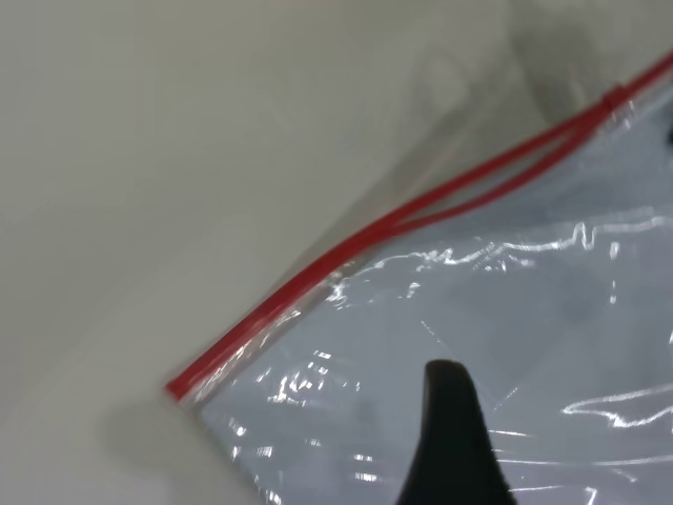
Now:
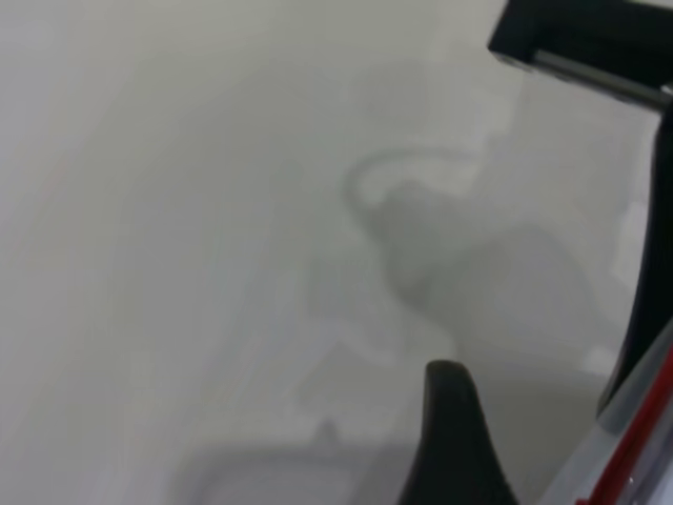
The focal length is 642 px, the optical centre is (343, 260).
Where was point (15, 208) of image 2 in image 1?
out of view
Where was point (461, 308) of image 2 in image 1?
[484, 98]
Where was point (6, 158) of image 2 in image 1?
out of view
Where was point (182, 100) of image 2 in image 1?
out of view
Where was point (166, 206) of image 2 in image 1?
out of view
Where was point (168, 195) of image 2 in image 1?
out of view
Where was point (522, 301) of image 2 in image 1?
[527, 109]
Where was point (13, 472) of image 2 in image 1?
[164, 85]
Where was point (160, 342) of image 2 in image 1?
[278, 45]
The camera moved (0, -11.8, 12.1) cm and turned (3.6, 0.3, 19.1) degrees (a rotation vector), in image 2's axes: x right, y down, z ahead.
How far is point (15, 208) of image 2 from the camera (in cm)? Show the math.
Same point in image 1: out of view, so can't triangulate
Depth ≈ 28.6 cm
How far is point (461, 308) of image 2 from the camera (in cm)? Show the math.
Same point in image 1: (484, 98)
Lens distortion: small
Without the rotation = (484, 98) rotated by (-3.6, -0.3, -19.1) degrees = (425, 104)
Disparity in y = 104 − 308 = -204 px
Pixels from centre = 104 − 260 = -156 px
Depth = (focal length × move down − pixels from centre × move ahead) ÷ disparity = (642 × (-11.8) − (-156) × 12.1) ÷ (-204) = (-7575.6 − (-1887.6)) ÷ (-204) = -5688 ÷ (-204) = 27.9 cm
